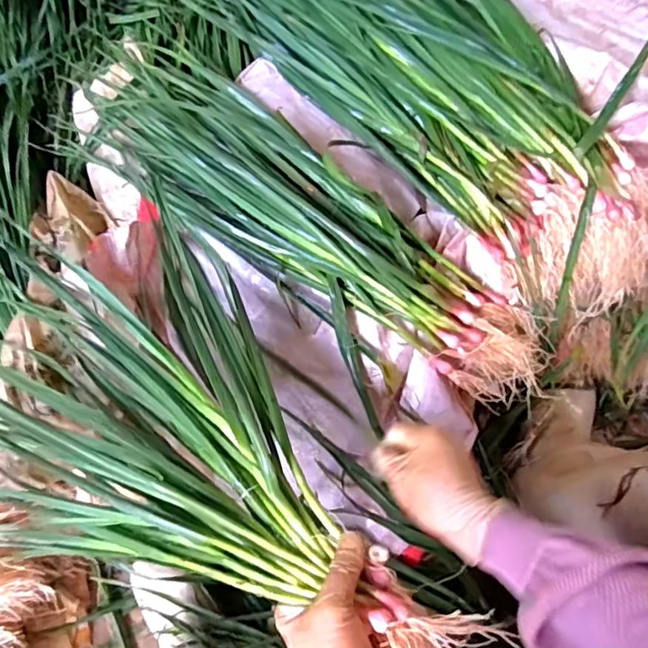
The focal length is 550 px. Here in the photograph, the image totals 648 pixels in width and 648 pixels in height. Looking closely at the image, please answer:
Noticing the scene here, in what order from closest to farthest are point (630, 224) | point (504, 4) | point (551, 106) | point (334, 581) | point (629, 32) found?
1. point (334, 581)
2. point (630, 224)
3. point (551, 106)
4. point (504, 4)
5. point (629, 32)

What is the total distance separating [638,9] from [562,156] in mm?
374

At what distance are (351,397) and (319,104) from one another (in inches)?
14.05

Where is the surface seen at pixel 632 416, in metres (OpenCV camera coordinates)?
(0.444, 0.134, 0.797)

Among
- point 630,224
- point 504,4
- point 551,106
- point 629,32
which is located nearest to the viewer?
point 630,224

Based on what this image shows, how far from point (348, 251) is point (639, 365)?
45.9 centimetres

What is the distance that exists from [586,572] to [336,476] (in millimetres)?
306

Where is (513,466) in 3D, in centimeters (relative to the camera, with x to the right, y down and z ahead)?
(23.7, 17.9, 69.4)

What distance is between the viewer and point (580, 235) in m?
0.583

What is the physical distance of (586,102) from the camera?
26.08 inches

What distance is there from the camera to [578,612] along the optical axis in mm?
352

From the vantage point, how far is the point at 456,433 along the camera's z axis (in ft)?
2.034

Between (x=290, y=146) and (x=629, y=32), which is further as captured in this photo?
(x=629, y=32)

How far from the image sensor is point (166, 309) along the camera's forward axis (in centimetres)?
64.6

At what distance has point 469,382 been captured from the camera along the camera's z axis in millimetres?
605

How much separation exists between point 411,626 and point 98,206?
57.7 cm

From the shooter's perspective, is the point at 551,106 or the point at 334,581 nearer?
the point at 334,581

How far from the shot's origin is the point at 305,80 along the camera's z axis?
2.211 ft

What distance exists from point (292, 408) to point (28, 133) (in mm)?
544

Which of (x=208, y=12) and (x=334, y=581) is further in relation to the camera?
(x=208, y=12)

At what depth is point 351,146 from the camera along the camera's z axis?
67.1 centimetres

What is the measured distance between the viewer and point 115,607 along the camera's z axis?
2.180 ft

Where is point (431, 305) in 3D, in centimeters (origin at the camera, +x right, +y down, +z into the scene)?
(11.4, -1.9, 58.6)
